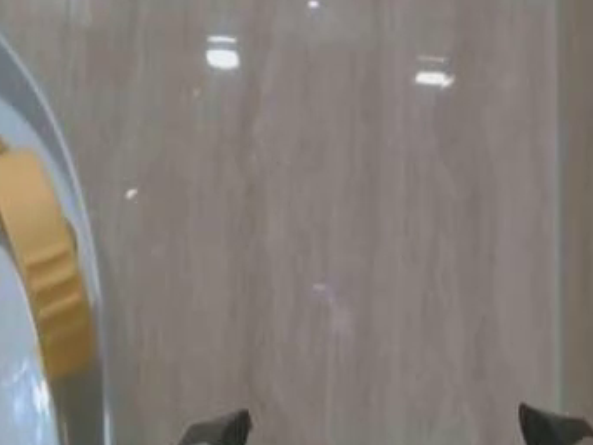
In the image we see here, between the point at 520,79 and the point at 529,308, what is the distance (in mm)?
156

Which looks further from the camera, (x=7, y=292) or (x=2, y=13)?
(x=2, y=13)

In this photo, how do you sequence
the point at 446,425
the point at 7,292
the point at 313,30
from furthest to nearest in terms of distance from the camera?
1. the point at 313,30
2. the point at 446,425
3. the point at 7,292

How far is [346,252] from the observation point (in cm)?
48.5

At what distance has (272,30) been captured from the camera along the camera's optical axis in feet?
1.68

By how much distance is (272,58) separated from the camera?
0.51 metres

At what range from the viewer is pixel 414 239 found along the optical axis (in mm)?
484

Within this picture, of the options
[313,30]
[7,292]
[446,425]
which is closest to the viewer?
[7,292]

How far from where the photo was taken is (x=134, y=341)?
49.2cm

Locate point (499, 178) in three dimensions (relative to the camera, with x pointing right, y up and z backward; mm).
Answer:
(181, 30, -486)

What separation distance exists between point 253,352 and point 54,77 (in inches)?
9.65

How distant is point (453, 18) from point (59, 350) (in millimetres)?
400

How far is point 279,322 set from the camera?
0.48 m

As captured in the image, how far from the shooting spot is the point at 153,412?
0.48 m

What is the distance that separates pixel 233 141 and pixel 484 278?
235mm

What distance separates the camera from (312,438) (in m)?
0.47

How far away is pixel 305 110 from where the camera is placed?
502 millimetres

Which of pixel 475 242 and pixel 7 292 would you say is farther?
pixel 475 242

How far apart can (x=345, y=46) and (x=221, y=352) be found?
0.23 metres

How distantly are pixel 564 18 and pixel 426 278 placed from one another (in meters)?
0.22

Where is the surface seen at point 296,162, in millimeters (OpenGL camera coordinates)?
(1, 39, -497)

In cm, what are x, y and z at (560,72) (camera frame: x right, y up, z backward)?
(24.0, 10.3, -49.2)

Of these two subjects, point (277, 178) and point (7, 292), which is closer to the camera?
point (7, 292)
